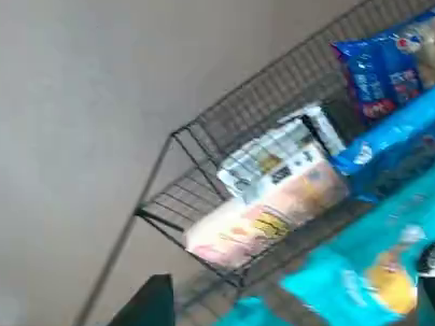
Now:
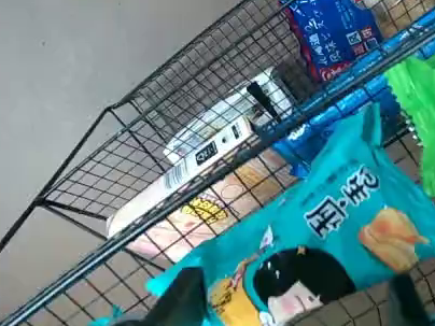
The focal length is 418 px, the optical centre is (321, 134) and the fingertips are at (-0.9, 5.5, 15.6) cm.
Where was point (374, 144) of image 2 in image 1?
out of view
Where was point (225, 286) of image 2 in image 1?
[381, 272]
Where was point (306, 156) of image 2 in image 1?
[368, 178]
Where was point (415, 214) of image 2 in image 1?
out of view
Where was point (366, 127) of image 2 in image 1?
out of view
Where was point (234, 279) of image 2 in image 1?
[388, 266]
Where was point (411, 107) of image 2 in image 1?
out of view
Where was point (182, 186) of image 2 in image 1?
[259, 202]
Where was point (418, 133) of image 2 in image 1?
out of view
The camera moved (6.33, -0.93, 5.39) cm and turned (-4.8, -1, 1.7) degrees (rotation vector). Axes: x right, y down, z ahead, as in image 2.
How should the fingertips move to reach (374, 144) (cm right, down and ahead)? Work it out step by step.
Same point in image 1: out of view, so can't triangulate
Depth ≈ 13.9 cm
Right of the camera = (x - centre x) * depth / focal length = (374 - 321) * 13.9 / 418 = 1.8 cm
Down from the camera = (y - centre y) * depth / focal length = (144 - 134) * 13.9 / 418 = 0.3 cm
Offset = (right, down, depth) - fingertips = (1.8, 0.3, 13.9) - (-0.9, 5.5, 15.6) = (2.7, -5.2, -1.7) cm
Would the fingertips close on that exact spot? no
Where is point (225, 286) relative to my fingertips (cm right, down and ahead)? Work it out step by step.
Same point in image 1: (381, 272)
Lens distortion: small
Without the rotation = (381, 272) rotated by (4.8, 1, -1.7) degrees = (390, 233)
Shift in x = 390 - 225 = 165 px
Pixels from centre = 390 - 321 = 69 px
Depth = (focal length * move right - pixels from centre * move ahead) / shift = (418 * 6.33 - 69 * 5.39) / 165 = (2645.94 - 371.91) / 165 = 2274.03 / 165 = 13.8 cm
Right of the camera = (x - centre x) * depth / focal length = (225 - 321) * 13.8 / 418 = -3.2 cm
Down from the camera = (y - centre y) * depth / focal length = (286 - 134) * 13.8 / 418 = 5.0 cm
Offset = (right, down, depth) - fingertips = (-3.2, 5.0, 13.8) - (-0.9, 5.5, 15.6) = (-2.3, -0.5, -1.8) cm
Would the fingertips close on that exact spot? maybe
